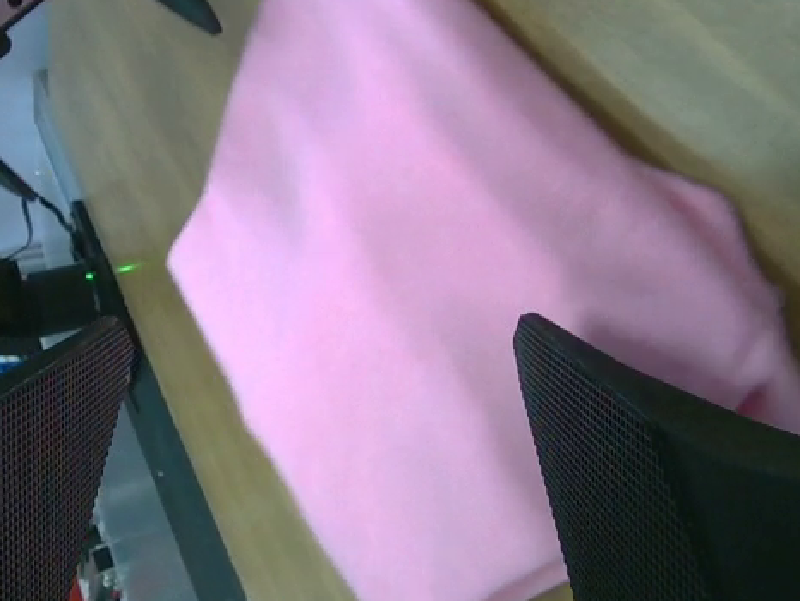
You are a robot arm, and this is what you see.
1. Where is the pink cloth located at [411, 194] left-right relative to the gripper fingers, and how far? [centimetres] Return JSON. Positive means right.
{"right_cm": 2.5}
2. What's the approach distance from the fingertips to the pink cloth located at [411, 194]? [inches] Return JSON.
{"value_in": 2.1}
